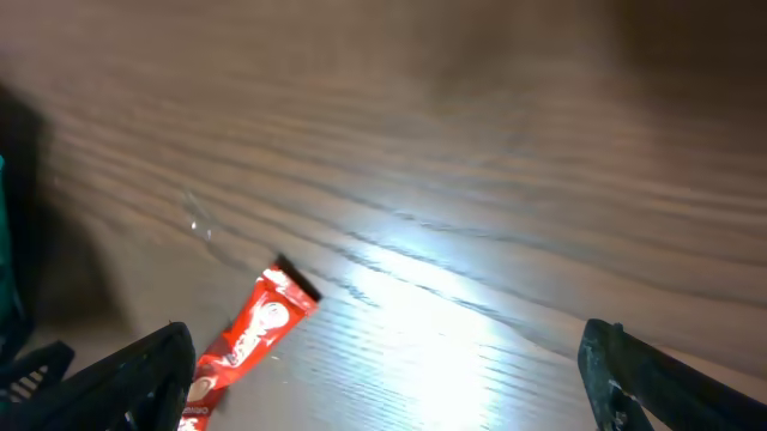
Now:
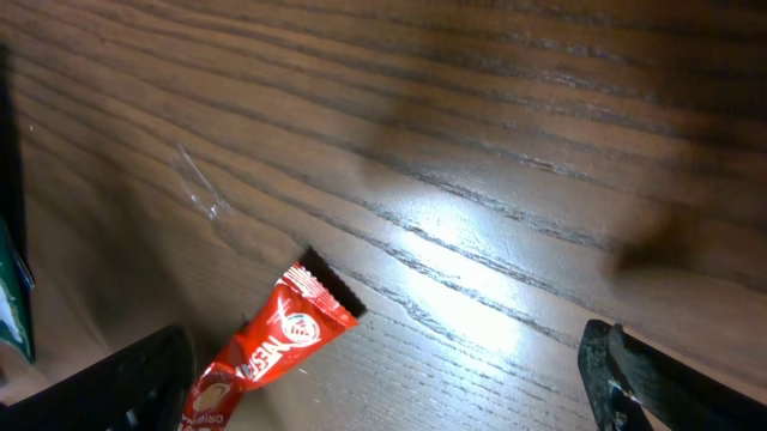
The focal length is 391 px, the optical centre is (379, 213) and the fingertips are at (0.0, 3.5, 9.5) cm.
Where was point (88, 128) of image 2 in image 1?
[111, 180]
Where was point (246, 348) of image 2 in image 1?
[230, 339]
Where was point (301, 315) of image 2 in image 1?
[274, 304]
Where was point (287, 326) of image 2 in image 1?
[264, 313]
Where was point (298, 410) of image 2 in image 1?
[269, 393]
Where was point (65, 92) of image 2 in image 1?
[97, 155]
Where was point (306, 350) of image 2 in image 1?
[279, 332]
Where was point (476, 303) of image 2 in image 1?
[411, 286]
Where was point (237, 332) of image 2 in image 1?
[223, 327]
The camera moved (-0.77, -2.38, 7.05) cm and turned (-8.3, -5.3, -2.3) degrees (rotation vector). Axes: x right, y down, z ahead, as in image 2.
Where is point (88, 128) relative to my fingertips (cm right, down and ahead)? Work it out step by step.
In image 1: (111, 180)
Lens distortion: small
Without the rotation = (111, 180) rotated by (8.3, 5.3, 2.3) degrees = (158, 116)
Disparity in x = 158 - 88 = 70 px
Pixels from centre = 158 - 379 = -221 px
Depth = (focal length * move right - pixels from centre * move ahead) / disparity = (391 * (-0.77) - (-221) * 7.05) / 70 = (-301.07 - (-1558.05)) / 70 = 1256.98 / 70 = 18.0 cm
Right of the camera: about -13.6 cm
Down from the camera: about -4.0 cm
Offset = (right, down, depth) - fingertips = (-13.6, -4.0, 18.0) - (0.0, 3.5, 9.5) = (-13.6, -7.5, 8.5) cm
Between the fingers? no
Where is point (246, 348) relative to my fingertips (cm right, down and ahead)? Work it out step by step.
In image 1: (230, 339)
Lens distortion: small
Without the rotation = (230, 339) rotated by (8.3, 5.3, 2.3) degrees = (271, 271)
Disparity in y = 271 - 348 = -77 px
Pixels from centre = 271 - 213 = 58 px
Depth = (focal length * move down - pixels from centre * move ahead) / disparity = (391 * (-2.38) - 58 * 7.05) / (-77) = (-930.58 - 408.9) / (-77) = -1339.48 / (-77) = 17.4 cm
Right of the camera = (x - centre x) * depth / focal length = (246 - 379) * 17.4 / 391 = -5.9 cm
Down from the camera = (y - centre y) * depth / focal length = (348 - 213) * 17.4 / 391 = 6.0 cm
Offset = (right, down, depth) - fingertips = (-5.9, 6.0, 17.4) - (0.0, 3.5, 9.5) = (-5.9, 2.5, 7.9) cm
Between the fingers? no
